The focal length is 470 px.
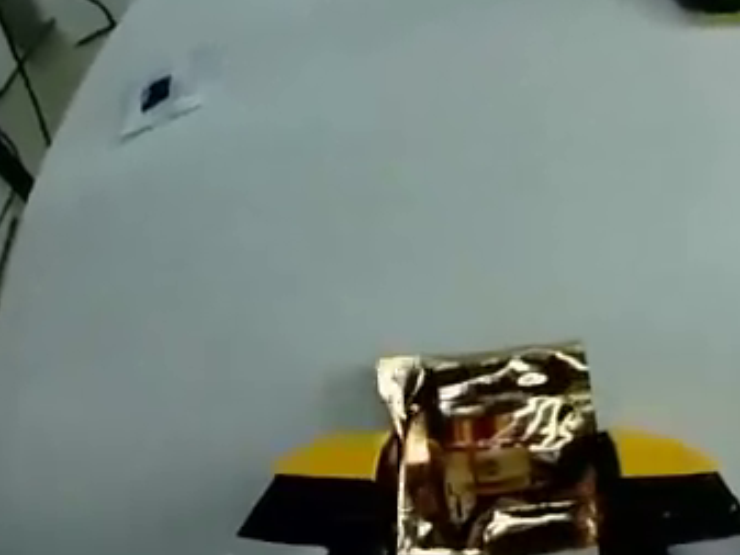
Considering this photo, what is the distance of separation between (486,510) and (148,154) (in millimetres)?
221

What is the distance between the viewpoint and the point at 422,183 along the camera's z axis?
169mm

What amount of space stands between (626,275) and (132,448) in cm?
18.5

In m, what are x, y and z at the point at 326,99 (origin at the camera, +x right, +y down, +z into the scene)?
(-0.023, -0.080, 0.204)

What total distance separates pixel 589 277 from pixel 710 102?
0.111 m

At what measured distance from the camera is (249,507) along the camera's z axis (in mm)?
131

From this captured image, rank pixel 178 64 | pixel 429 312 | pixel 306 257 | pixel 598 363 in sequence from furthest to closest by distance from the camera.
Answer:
pixel 178 64
pixel 306 257
pixel 429 312
pixel 598 363

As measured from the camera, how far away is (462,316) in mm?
142

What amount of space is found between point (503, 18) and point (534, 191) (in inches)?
4.61

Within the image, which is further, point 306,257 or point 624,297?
point 306,257

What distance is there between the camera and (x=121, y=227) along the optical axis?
20.1 cm

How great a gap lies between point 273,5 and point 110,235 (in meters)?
0.179

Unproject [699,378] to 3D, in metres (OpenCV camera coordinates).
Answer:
(0.095, 0.034, 0.111)

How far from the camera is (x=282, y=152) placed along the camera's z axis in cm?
19.4

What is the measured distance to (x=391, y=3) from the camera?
0.236 metres

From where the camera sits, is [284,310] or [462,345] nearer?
[462,345]

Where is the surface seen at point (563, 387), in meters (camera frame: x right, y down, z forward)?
(0.051, 0.031, 0.118)

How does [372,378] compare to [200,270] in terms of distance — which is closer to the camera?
[372,378]

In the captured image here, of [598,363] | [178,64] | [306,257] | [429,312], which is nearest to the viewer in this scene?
[598,363]

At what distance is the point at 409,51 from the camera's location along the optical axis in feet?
0.684

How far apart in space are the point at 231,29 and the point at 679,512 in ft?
1.048

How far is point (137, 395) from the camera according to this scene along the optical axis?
15.9cm

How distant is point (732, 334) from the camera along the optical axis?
113 mm
